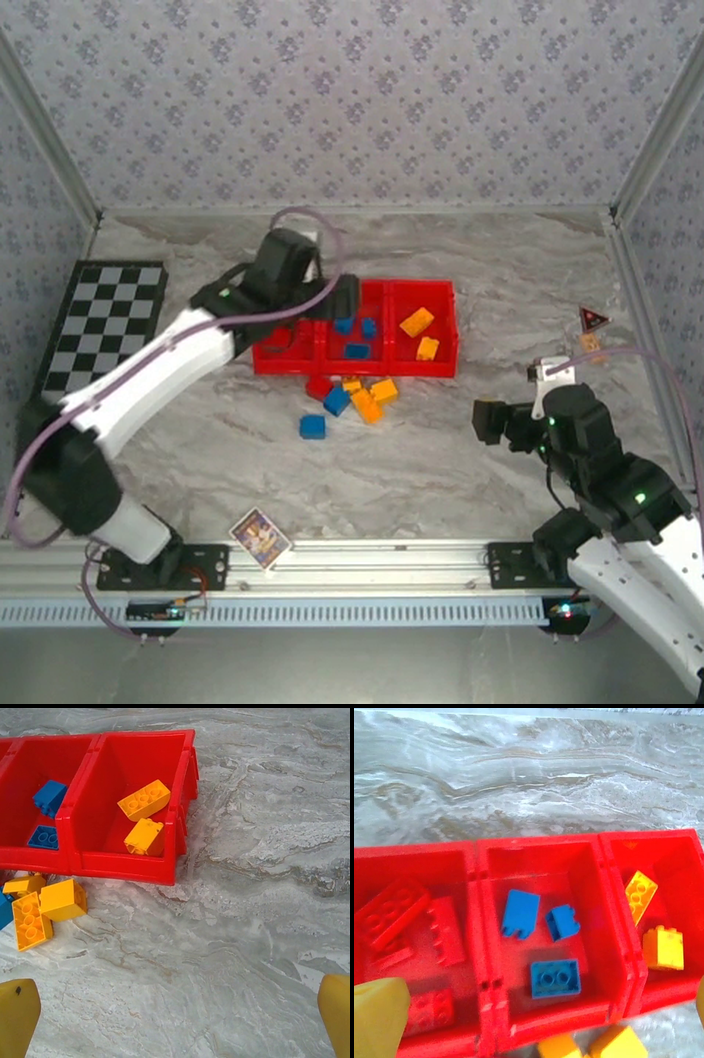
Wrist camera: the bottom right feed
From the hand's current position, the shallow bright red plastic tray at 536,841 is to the left.
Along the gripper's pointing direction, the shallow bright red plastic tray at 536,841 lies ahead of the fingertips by 19.0 cm.
